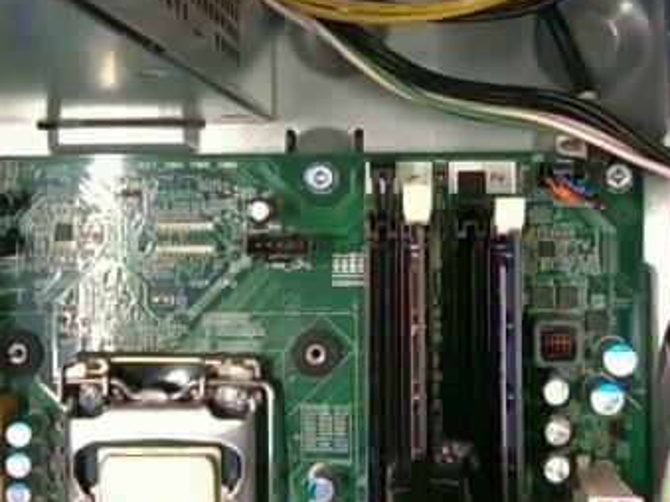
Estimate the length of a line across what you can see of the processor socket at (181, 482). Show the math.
Real size ≈ 4.8 cm
Edges: (69, 486), (270, 479)
Size in pixels = sqrt((270 - 69)^2 + (486 - 479)^2) = 201 px
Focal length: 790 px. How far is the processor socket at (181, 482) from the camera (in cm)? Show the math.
Distance = focal length * real size / size in pixels = 790 * 4.8 / 201 = 18.9 cm
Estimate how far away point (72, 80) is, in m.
0.13
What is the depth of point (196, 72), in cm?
13.3
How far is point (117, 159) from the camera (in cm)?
19.5
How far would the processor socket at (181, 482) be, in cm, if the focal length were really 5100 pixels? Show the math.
Distance = focal length * real size / size in pixels = 5100 * 4.8 / 201 = 121.8 cm
